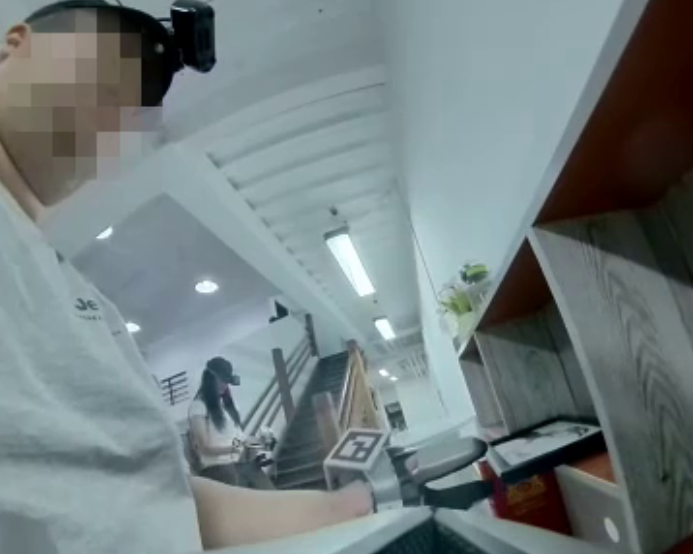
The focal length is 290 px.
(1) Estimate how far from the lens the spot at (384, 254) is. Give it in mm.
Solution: Looks like 3317 millimeters.
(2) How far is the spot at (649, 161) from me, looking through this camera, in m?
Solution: Roughly 0.130 meters.
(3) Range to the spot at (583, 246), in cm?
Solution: The depth is 16.9 centimeters.
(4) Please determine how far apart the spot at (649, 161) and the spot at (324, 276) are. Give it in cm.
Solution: It's about 339.2 centimeters.
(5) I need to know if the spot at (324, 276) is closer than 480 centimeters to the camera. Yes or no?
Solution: Yes
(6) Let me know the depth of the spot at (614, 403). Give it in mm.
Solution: About 121 millimeters.
